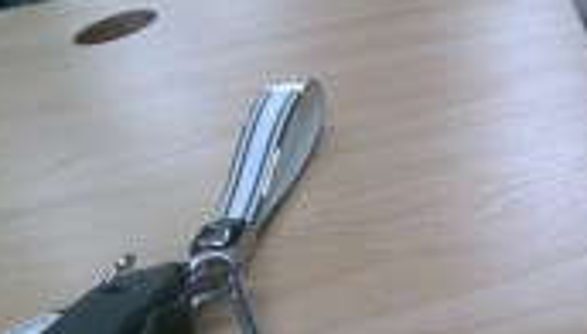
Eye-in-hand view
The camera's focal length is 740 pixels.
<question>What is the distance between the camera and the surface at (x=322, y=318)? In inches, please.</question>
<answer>About 7.7 in.</answer>
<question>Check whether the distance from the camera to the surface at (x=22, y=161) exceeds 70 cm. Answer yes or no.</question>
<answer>no</answer>
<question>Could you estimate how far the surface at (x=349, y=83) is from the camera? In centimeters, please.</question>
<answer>It's about 31.6 cm away.</answer>
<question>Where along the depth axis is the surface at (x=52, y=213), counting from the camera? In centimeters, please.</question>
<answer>Estimated at 28.8 cm.</answer>
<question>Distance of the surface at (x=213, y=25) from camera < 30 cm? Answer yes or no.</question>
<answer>no</answer>
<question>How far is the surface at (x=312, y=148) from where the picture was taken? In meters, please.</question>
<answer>0.270 m or so.</answer>
